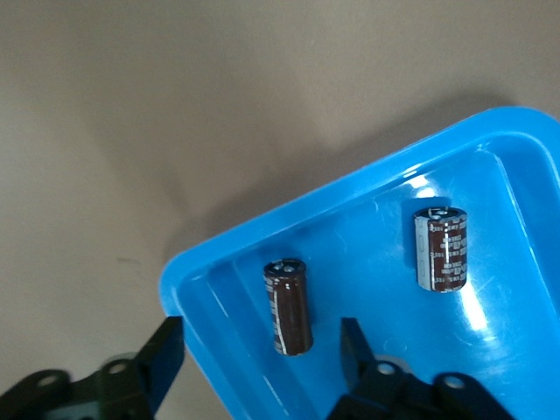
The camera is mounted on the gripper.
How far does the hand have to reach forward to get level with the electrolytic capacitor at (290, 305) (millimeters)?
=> 57
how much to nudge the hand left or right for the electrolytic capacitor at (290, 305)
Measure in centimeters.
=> 1.5 to the right
